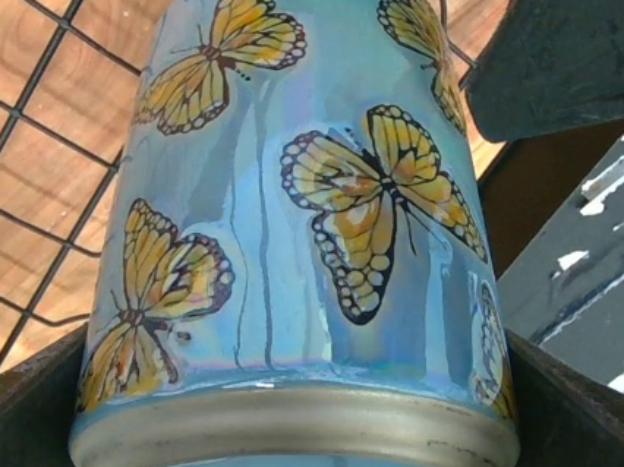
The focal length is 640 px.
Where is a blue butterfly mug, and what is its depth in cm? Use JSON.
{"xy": [296, 398], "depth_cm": 8.7}
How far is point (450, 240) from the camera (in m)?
0.108
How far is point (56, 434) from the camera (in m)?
0.105
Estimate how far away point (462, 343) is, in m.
0.100
